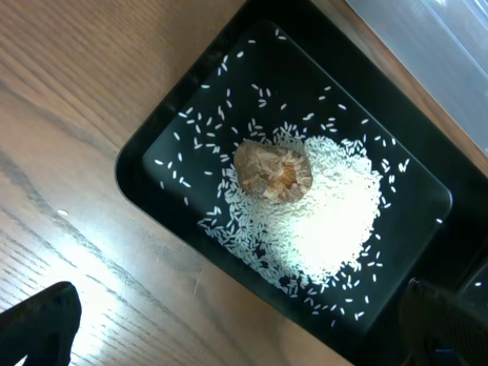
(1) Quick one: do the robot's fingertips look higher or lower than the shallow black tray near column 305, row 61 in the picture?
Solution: Lower.
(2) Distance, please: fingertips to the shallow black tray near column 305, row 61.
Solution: 23.2 centimeters.
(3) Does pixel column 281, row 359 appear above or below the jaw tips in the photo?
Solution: Below.
